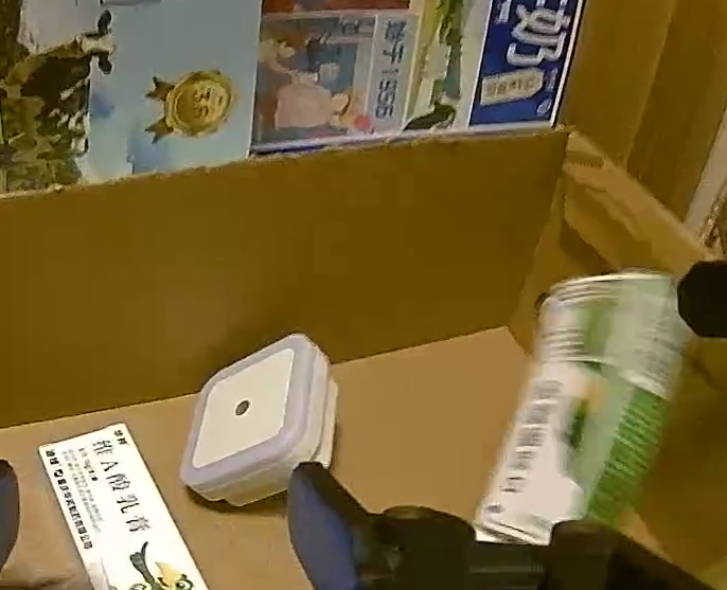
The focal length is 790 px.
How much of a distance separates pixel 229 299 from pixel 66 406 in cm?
9.1

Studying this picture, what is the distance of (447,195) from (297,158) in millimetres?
82

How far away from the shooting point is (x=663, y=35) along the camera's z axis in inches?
33.02

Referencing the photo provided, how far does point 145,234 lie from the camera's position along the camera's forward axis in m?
0.300

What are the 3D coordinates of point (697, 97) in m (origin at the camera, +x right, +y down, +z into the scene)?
(0.453, -0.247, 0.953)

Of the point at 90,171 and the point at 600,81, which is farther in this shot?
the point at 600,81

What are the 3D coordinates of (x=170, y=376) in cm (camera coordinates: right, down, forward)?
(-8.9, 3.8, 35.8)

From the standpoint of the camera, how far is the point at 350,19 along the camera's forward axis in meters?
0.513

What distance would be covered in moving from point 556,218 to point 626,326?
0.615 ft

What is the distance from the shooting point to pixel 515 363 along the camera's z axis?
17.16 inches

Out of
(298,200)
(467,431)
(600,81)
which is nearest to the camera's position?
(298,200)

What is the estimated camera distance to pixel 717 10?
2.857 ft

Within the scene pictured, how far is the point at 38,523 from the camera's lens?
30.2 centimetres

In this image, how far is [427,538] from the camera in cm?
10.0

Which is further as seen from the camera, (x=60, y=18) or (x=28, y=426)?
(x=60, y=18)

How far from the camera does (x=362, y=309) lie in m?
0.388

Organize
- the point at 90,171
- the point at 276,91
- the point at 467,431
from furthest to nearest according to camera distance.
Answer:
the point at 276,91, the point at 90,171, the point at 467,431

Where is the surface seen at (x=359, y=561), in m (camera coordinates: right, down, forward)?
(0.001, 0.035, 0.100)

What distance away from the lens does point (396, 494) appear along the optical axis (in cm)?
35.8

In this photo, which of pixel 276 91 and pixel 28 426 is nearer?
pixel 28 426

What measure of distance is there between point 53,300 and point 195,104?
0.198 m

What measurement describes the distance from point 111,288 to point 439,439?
6.94 inches

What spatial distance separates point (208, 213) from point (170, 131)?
0.175 metres
